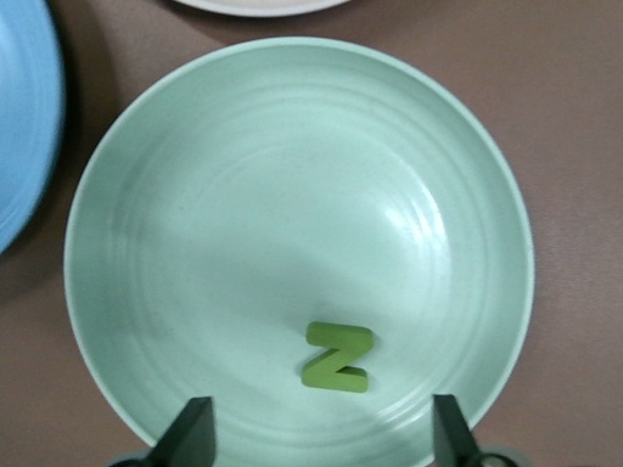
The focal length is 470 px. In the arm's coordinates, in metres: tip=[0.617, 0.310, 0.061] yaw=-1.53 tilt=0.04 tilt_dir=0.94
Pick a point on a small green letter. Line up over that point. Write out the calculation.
Small green letter: pixel (329, 371)
Where the gripper would land: (332, 356)
Gap right in the image ≈ -0.002 m
Gap up in the image ≈ -0.007 m
Image right, in the arm's axes = (cos(yaw), sin(yaw)) = (cos(-1.53), sin(-1.53)) = (0.041, -0.999)
Image up, in the arm's axes = (-sin(yaw), cos(yaw)) = (0.999, 0.041)
Move = gap right · image right + gap up · image up = -0.002 · (0.041, -0.999) + (-0.007) · (0.999, 0.041) = (-0.007, 0.002) m
Target = tip + move = (0.617, 0.310) + (-0.007, 0.002) = (0.610, 0.312) m
Length of the move = √((-0.007)² + 0.002²) = 0.007 m
Lined up before the move (within 0.02 m)? 0.007 < 0.02, so yes
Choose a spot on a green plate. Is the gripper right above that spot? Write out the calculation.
Green plate: pixel (293, 183)
Where the gripper would land: (332, 356)
Gap right in the image ≈ -0.017 m
Gap up in the image ≈ 0.080 m
Image right, in the arm's axes = (cos(yaw), sin(yaw)) = (cos(-1.53), sin(-1.53)) = (0.041, -0.999)
Image up, in the arm's axes = (-sin(yaw), cos(yaw)) = (0.999, 0.041)
Move = gap right · image right + gap up · image up = -0.017 · (0.041, -0.999) + 0.080 · (0.999, 0.041) = (0.079, 0.020) m
Target = tip + move = (0.617, 0.310) + (0.079, 0.020) = (0.696, 0.330) m
Length of the move = √(0.079² + 0.020²) = 0.081 m
Lined up (within 0.02 m)? 0.081 ≥ 0.02, so no
